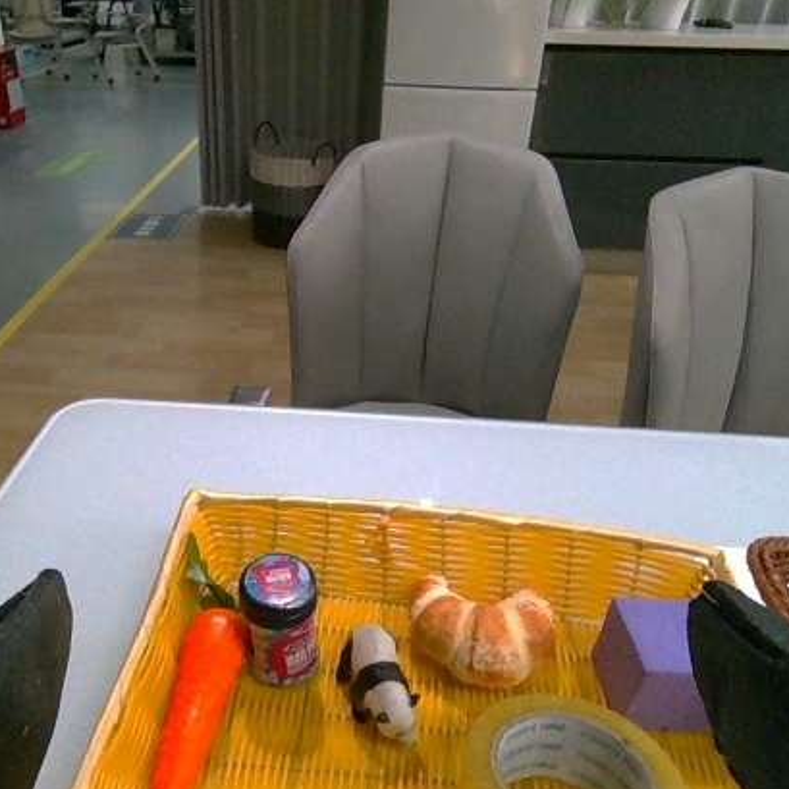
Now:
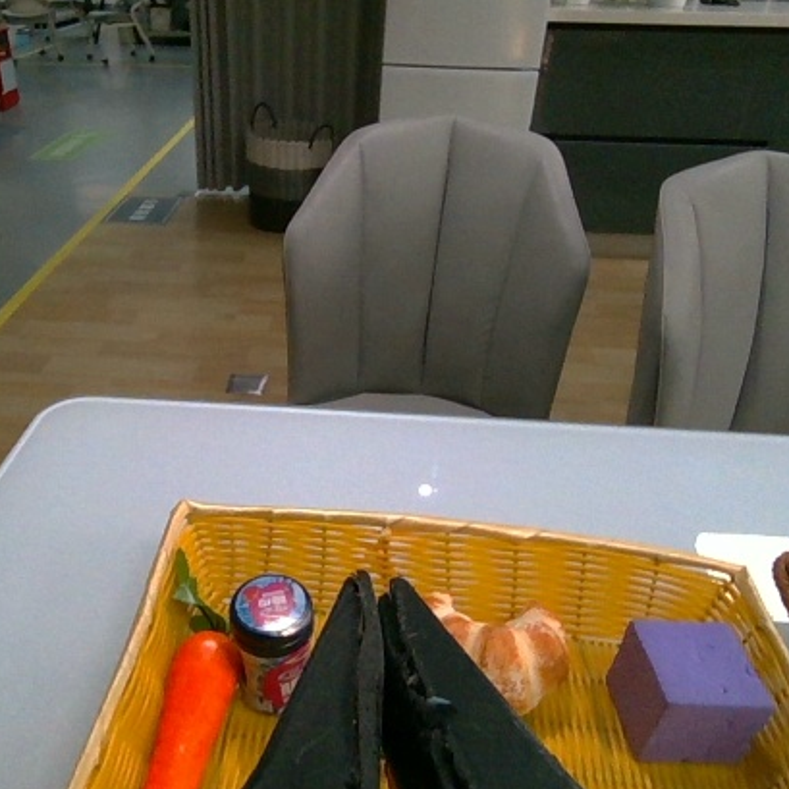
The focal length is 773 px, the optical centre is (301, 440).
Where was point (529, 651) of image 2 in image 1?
[518, 626]
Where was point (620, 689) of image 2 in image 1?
[603, 664]
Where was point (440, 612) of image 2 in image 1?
[435, 592]
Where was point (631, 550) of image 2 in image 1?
[616, 536]
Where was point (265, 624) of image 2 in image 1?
[271, 597]
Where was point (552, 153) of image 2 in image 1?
[547, 169]
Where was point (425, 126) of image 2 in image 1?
[424, 143]
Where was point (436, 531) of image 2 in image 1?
[432, 518]
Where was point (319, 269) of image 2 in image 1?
[322, 279]
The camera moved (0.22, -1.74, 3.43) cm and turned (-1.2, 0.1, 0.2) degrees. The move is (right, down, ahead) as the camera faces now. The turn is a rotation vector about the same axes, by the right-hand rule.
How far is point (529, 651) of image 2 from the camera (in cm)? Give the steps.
In image 1: (518, 626)
Lens distortion: small
With the camera's turn undone = (518, 626) rotated by (1.2, -0.1, -0.2) degrees = (516, 608)
Shift in y = 608 - 651 = -43 px
Pixels from centre = 608 - 440 = 168 px
Depth = (focal length · move down - pixels from centre · move ahead) / shift = (773 · (-1.74) - 168 · 3.43) / (-43) = (-1345.02 - 576.24) / (-43) = -1921.26 / (-43) = 44.7 cm
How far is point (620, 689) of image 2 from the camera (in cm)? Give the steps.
In image 1: (603, 664)
Lens distortion: small
With the camera's turn undone = (603, 664) rotated by (1.2, -0.1, -0.2) degrees = (600, 645)
Shift in y = 645 - 689 = -44 px
Pixels from centre = 645 - 440 = 205 px
Depth = (focal length · move down - pixels from centre · move ahead) / shift = (773 · (-1.74) - 205 · 3.43) / (-44) = (-1345.02 - 703.15) / (-44) = -2048.17 / (-44) = 46.5 cm
